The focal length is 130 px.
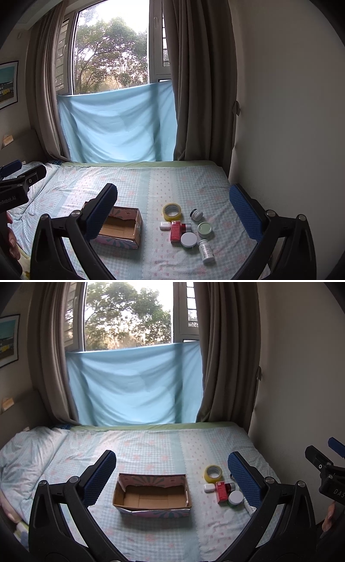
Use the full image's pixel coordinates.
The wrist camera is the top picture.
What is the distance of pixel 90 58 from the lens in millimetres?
889

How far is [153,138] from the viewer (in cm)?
124.6

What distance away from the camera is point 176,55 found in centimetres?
78.0

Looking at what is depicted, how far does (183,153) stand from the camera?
1.096m

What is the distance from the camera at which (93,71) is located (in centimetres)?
96.1

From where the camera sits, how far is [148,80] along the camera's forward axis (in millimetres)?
1060

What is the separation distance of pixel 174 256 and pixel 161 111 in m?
1.067

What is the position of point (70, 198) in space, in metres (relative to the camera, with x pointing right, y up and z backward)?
(-0.715, -0.356, -0.671)

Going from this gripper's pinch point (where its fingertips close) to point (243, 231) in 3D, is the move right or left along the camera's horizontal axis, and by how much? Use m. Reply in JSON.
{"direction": "right", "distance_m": 0.340}

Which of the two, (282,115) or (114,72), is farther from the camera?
(114,72)

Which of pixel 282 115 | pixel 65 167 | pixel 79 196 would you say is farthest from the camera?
pixel 65 167

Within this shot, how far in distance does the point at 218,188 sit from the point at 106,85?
1271mm

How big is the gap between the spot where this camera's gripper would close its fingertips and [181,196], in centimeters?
66.9

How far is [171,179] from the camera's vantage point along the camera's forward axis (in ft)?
2.902

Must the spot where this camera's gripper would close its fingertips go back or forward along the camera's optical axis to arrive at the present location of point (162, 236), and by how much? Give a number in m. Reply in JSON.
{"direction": "forward", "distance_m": 0.386}

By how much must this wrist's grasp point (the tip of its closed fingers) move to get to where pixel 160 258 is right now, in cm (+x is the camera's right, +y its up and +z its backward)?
(-5.2, -43.2, -28.0)

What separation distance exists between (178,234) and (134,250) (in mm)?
218

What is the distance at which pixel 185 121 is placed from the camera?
3.123ft

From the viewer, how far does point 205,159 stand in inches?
44.59

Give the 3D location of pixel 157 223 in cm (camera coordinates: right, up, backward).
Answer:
(-7.5, -38.3, -58.4)

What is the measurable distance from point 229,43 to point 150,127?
3.258 feet

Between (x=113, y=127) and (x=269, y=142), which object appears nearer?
(x=269, y=142)

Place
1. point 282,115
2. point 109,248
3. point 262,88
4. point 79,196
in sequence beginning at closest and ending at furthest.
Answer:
point 109,248, point 282,115, point 262,88, point 79,196

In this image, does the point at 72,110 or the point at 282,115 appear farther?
the point at 72,110

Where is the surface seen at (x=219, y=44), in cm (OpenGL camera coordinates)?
(33.7, 74.1, -69.4)

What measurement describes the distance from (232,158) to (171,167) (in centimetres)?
52.8

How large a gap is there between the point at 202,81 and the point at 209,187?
2.345 feet
